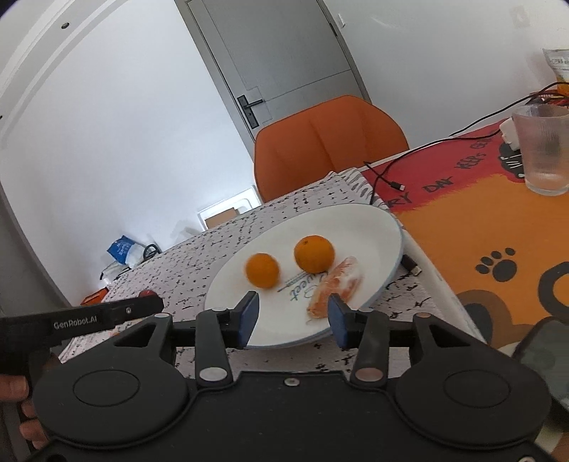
(1) Please tell me the depth of point x=81, y=173 as seen from the camera.
A. 3.20 m
B. 1.67 m
Solution: B.
(2) How far do you reckon point x=81, y=173 is from point x=409, y=280?
A. 2.44 m
B. 3.50 m
C. 5.02 m
D. 7.20 m
Solution: A.
(3) Looking at this photo, would you say point x=283, y=29 is nearer to the camera than point x=263, y=357?
A. No
B. Yes
Solution: A.
(4) Depth of point x=273, y=21 from the viewer?
A. 2.72 m
B. 1.32 m
C. 0.64 m
D. 5.59 m
Solution: B.
(5) Compared with point x=184, y=364, is point x=298, y=48 farther from the camera?
A. No
B. Yes
Solution: B.
(6) depth from camera for point x=409, y=280
A. 0.22 m
B. 0.41 m
Solution: A.
(7) Tell me how far it is between point x=283, y=29 and point x=263, y=357.
A. 6.58 m
B. 3.48 m
C. 1.84 m
Solution: C.
(8) how far between point x=184, y=364 and point x=298, y=48
A. 1.11 m
B. 0.42 m
C. 1.80 m
D. 0.68 m
Solution: C.
